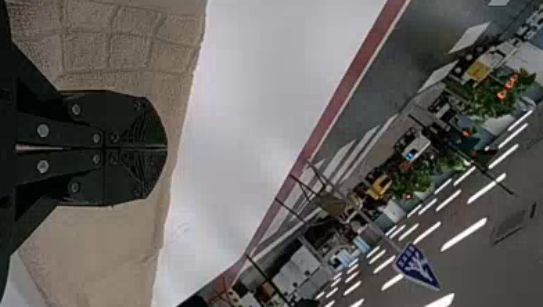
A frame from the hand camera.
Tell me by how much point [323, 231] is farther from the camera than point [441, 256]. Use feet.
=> about 8.9 feet
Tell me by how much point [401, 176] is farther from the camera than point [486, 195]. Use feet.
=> about 10.3 feet
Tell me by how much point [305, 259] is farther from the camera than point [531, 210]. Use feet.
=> about 10.4 feet
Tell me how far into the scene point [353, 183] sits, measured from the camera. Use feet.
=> about 29.2 feet
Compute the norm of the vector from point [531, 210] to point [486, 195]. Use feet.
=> about 8.9 feet
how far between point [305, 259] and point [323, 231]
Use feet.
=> about 4.4 feet
